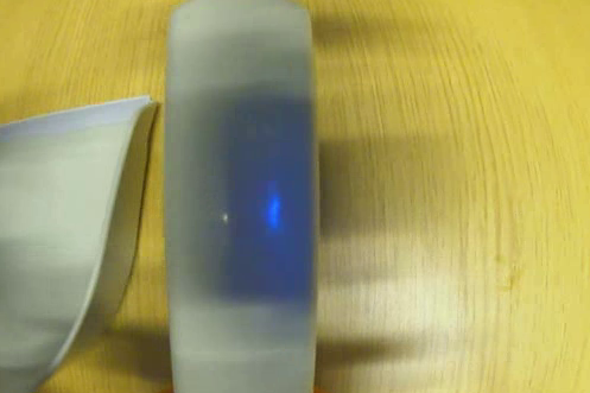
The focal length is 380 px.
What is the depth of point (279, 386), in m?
0.09
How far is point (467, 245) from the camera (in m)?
0.17
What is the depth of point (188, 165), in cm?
8.4
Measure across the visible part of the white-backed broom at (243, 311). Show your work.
Actual size ≈ 3.5 cm
Endpoints: (169, 311), (315, 311)
Apparent size = 315 − 169 = 146 px
